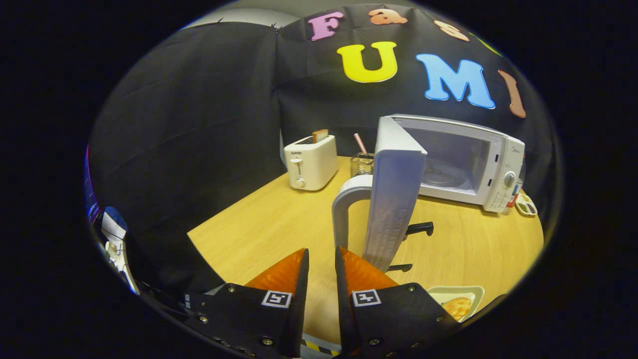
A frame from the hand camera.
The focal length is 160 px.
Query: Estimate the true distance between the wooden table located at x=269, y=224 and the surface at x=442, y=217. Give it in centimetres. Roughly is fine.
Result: 44 cm
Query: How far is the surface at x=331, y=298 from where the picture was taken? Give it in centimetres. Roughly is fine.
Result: 20 cm
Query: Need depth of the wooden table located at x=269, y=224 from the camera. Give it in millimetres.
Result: 399 mm
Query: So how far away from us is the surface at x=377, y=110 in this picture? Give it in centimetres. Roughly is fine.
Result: 66 cm
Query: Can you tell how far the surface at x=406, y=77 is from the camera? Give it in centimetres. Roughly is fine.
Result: 50 cm
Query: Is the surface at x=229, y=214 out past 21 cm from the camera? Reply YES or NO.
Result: YES
